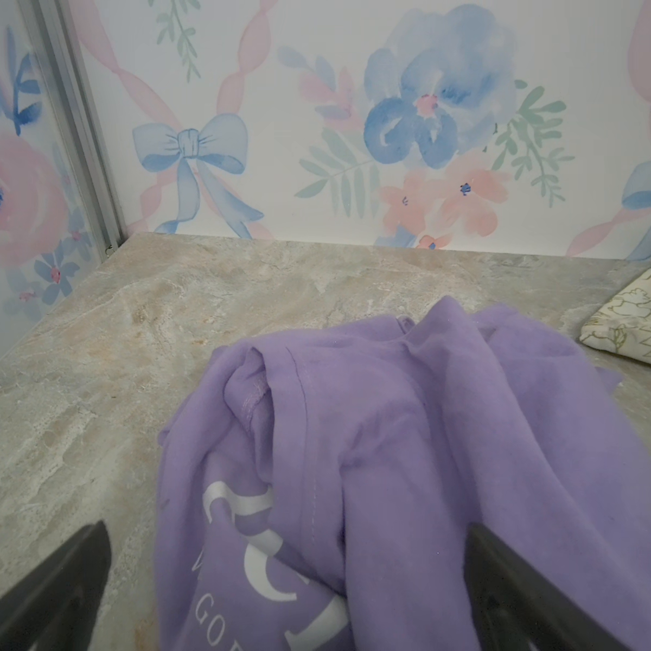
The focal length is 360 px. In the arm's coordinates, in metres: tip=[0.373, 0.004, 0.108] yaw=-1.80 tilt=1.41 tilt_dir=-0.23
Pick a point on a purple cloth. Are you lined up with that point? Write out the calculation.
Purple cloth: at (351, 439)
Spot straight below the gripper: (283, 631)
Error right in the picture ~ 0.033 m
Error up in the picture ~ 0.064 m
Picture right, in the arm's axes = (cos(yaw), sin(yaw)) = (cos(-1.80), sin(-1.80)) = (-0.227, -0.974)
Picture up, in the arm's axes = (-sin(yaw), cos(yaw)) = (0.974, -0.227)
Move = error right * picture right + error up * picture up = 0.033 * (-0.227, -0.974) + 0.064 * (0.974, -0.227) = (0.055, -0.047) m
Target = tip + move = (0.373, 0.004) + (0.055, -0.047) = (0.428, -0.043) m
Distance to move = sqrt(0.055**2 + (-0.047)**2) = 0.072 m
Lined up (within 0.02 m)? 0.072 >= 0.02, so no
